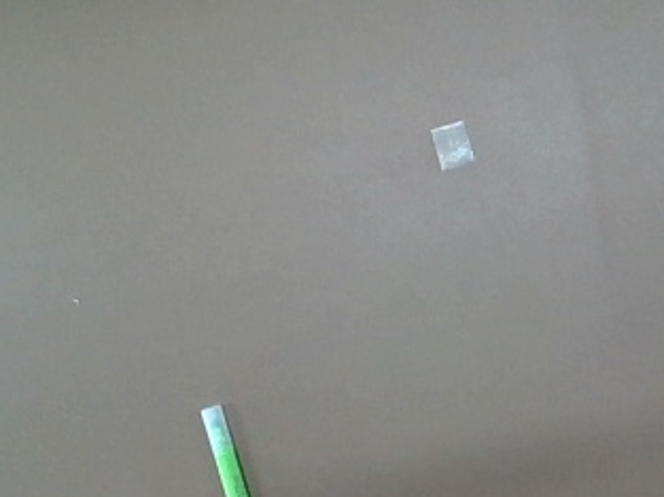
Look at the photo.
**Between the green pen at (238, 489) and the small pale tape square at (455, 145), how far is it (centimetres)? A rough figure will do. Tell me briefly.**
Looks like 30 cm.

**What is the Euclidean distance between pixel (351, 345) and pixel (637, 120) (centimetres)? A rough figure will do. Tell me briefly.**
Somewhere around 25 cm.

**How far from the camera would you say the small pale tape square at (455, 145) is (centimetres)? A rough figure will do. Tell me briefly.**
Maybe 58 cm.

